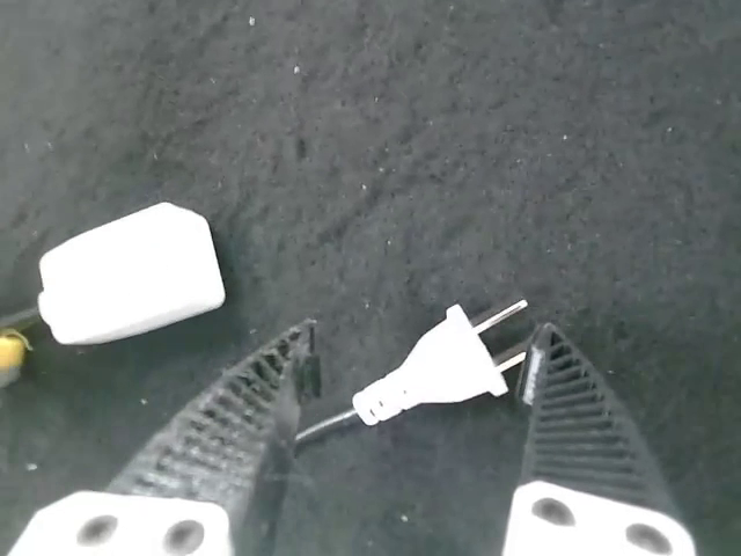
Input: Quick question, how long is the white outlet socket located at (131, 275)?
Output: 2.2 inches.
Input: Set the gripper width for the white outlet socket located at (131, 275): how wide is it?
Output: 1.3 inches.
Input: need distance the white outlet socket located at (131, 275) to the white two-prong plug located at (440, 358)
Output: 3.6 inches.
